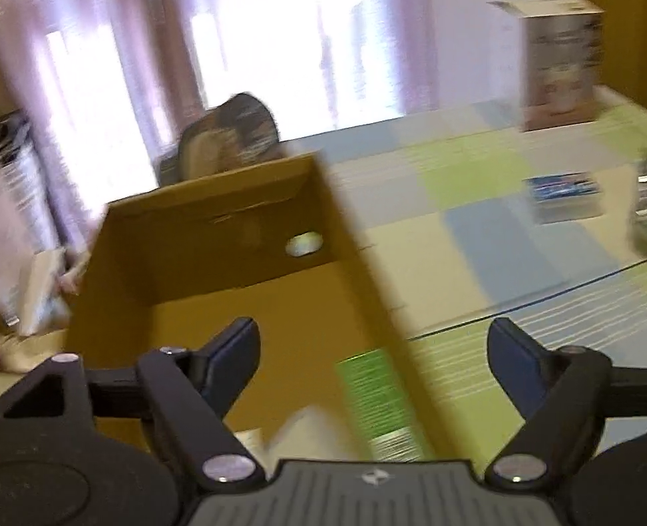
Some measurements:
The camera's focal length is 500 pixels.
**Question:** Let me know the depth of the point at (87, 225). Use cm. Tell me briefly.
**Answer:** Close to 164.6 cm.

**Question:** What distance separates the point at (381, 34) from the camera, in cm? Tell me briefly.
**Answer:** Depth: 146.8 cm.

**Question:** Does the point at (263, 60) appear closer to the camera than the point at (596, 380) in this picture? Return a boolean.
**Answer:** False

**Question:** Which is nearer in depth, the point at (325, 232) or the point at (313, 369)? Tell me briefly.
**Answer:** The point at (313, 369) is the nearer one.

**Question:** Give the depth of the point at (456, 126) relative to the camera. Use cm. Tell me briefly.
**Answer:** The depth is 72.8 cm.

